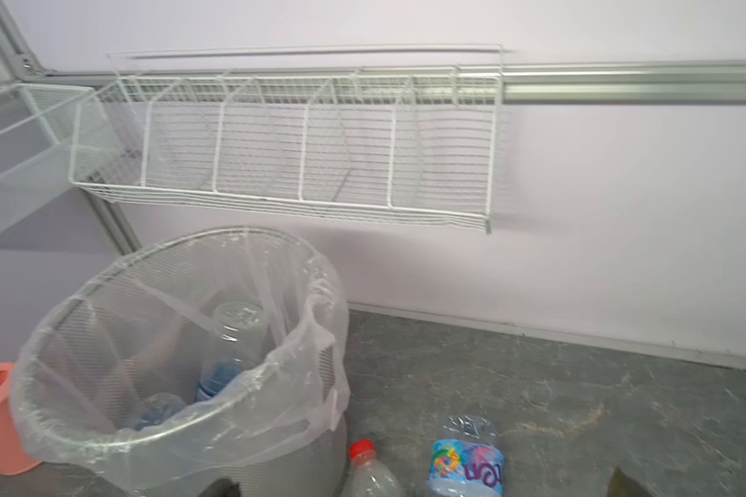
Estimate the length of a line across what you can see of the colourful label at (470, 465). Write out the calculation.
Actual size ≈ 8.6 cm
Edge pixels: (432, 459), (503, 472)
Size in pixels = √((503 − 432)² + (472 − 459)²) = 72 px
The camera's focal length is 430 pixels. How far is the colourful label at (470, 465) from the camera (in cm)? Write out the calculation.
Distance = focal length × actual size / size in pixels = 430 × 8.6 / 72 = 51.4 cm
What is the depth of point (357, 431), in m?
0.614
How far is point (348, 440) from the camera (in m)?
0.604
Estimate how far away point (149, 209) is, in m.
0.798
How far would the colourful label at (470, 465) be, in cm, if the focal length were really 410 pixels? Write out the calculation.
Distance = focal length × actual size / size in pixels = 410 × 8.6 / 72 = 49.0 cm
